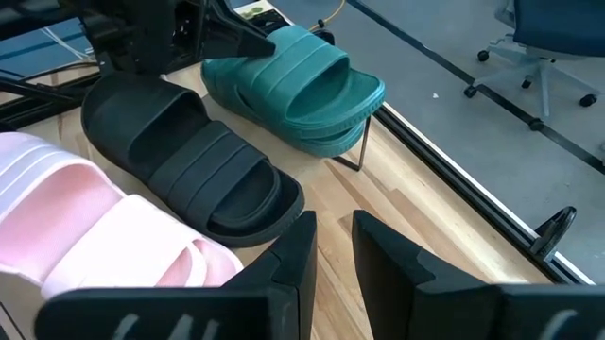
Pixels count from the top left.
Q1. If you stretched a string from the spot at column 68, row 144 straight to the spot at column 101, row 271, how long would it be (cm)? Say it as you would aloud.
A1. Fifty centimetres

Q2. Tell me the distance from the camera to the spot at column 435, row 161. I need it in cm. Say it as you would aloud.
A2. Fifty-one centimetres

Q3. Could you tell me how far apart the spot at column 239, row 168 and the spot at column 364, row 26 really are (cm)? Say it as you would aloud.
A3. Two hundred fifty-one centimetres

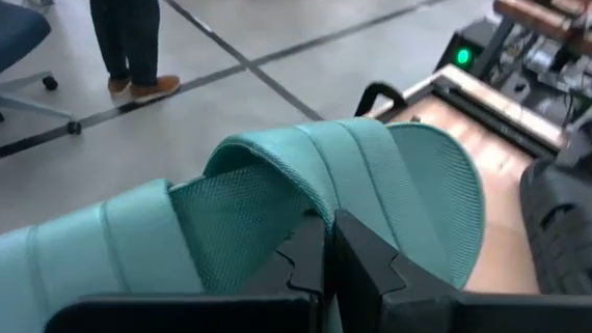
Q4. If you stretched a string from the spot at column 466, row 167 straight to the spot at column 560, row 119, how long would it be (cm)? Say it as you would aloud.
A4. Two hundred ninety centimetres

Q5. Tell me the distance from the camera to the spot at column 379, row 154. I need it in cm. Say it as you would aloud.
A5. Thirteen centimetres

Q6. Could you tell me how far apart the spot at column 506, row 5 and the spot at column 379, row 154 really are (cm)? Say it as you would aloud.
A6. One hundred seventy-six centimetres

